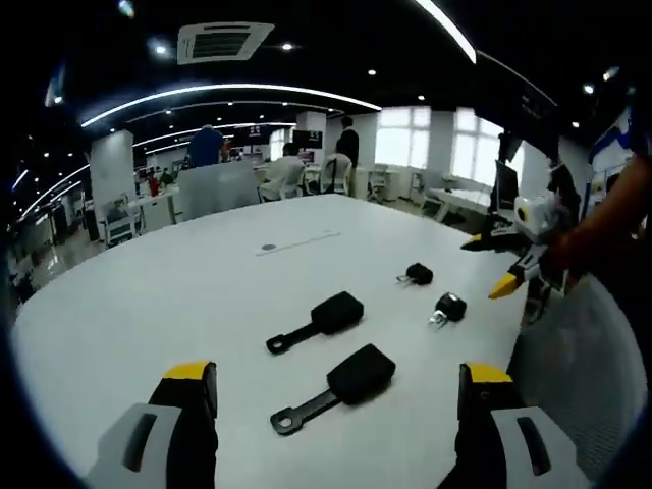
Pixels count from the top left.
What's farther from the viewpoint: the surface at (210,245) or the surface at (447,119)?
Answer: The surface at (447,119).
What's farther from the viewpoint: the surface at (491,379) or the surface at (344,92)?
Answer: The surface at (344,92).
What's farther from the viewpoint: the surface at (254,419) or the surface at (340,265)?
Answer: The surface at (340,265).
